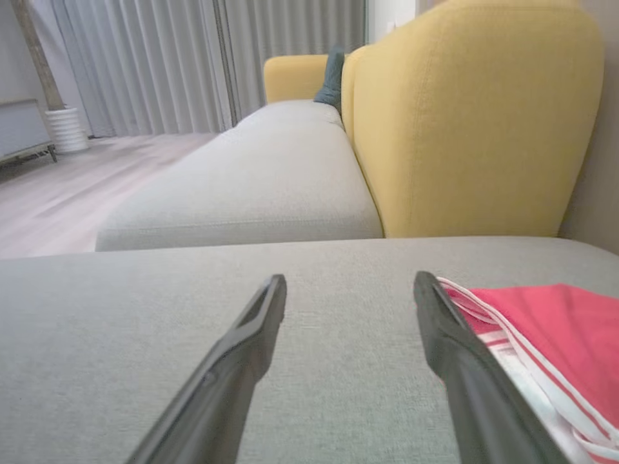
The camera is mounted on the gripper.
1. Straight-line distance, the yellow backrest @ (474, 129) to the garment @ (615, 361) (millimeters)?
377 millimeters
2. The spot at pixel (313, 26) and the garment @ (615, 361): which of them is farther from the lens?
The spot at pixel (313, 26)
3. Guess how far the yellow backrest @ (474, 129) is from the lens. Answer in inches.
18.1 inches
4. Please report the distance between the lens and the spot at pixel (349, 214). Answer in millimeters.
625 millimeters
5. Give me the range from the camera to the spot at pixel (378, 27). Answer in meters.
2.545 meters
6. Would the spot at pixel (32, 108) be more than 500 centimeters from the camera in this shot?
No
